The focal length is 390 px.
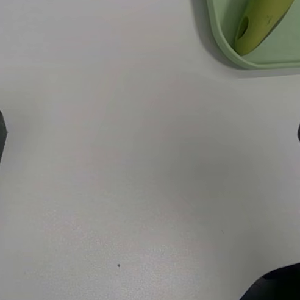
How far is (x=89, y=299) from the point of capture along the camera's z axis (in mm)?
239

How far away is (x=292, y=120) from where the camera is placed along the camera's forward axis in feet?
1.011

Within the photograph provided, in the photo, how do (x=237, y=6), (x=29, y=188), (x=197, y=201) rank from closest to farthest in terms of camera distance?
(x=29, y=188)
(x=197, y=201)
(x=237, y=6)

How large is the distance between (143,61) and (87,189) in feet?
0.309

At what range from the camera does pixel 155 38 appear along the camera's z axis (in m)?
0.272

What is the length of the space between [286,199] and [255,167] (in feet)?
0.111

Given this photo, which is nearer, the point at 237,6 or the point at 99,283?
the point at 99,283

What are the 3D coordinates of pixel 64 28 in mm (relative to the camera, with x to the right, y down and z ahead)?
(-56, -79, 248)

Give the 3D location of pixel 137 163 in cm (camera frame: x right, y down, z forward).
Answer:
(-0.8, 0.8, 25.9)

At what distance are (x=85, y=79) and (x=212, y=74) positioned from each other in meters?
0.094

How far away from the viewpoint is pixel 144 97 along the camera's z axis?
26.5 cm

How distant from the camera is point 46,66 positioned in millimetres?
242

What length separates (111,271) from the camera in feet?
0.807

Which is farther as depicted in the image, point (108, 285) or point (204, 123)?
point (204, 123)

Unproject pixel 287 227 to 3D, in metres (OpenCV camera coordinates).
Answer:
(0.100, 0.056, 0.298)

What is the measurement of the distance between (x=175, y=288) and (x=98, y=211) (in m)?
0.072

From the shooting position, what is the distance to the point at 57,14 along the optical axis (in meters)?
0.247

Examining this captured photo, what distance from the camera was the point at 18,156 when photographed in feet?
0.759

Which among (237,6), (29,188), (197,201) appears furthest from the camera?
(237,6)

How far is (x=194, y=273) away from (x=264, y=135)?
0.112 meters

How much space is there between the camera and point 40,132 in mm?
237

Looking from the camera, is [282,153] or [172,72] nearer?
[172,72]

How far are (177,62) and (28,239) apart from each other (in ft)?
0.503
